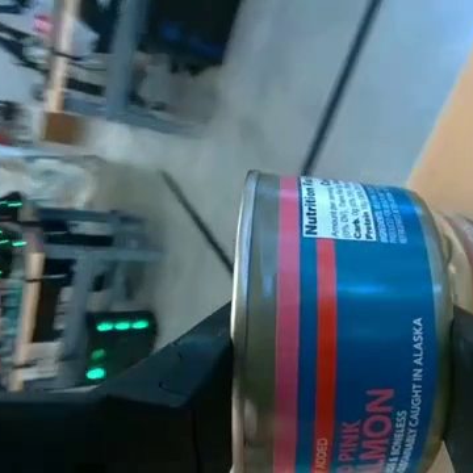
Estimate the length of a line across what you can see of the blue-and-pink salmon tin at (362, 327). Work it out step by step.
True span ≈ 4.3 cm
Opposite edges: (232, 321), (449, 332)
Apparent span = √((449 − 232)² + (332 − 321)²) = 217 px
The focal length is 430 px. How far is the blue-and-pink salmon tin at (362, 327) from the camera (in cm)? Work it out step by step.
Distance = focal length × true span ÷ apparent span = 430 × 4.3 ÷ 217 = 8.5 cm
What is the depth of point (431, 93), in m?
1.309
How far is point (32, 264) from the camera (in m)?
2.539
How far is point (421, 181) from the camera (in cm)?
23.1
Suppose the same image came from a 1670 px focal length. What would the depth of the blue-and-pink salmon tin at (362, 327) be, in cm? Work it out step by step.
Distance = focal length × true span ÷ apparent span = 1670 × 4.3 ÷ 217 = 33.1 cm
